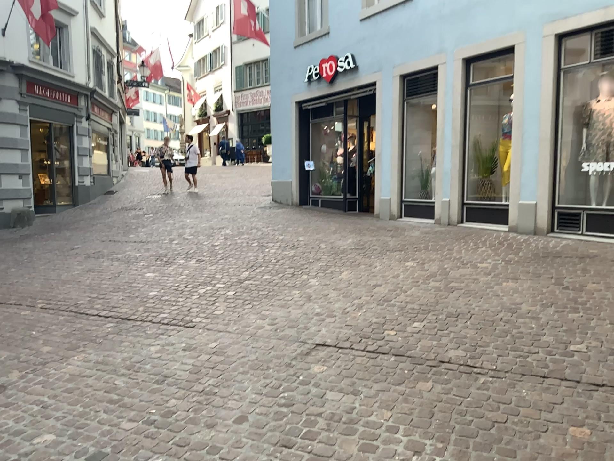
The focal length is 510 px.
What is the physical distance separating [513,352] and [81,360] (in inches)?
122

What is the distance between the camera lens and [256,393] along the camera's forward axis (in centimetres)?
312

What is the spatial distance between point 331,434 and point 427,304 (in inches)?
82.1

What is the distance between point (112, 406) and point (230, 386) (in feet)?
2.33

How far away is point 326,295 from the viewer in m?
4.93

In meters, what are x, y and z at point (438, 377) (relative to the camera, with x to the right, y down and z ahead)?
(0.84, 0.90, 3.14)

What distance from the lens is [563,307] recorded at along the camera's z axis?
13.5 ft

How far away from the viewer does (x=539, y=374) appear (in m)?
3.07

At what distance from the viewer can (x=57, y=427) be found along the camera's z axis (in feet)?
9.47

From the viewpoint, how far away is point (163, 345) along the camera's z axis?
4.02 m

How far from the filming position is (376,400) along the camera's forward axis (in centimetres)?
292

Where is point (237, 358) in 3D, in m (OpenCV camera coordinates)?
(-0.46, 0.91, 3.68)

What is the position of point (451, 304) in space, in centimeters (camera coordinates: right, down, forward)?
(128, 64, 439)

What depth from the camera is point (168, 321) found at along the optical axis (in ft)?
15.0

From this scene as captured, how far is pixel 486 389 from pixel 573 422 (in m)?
0.49

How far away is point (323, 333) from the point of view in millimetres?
3990
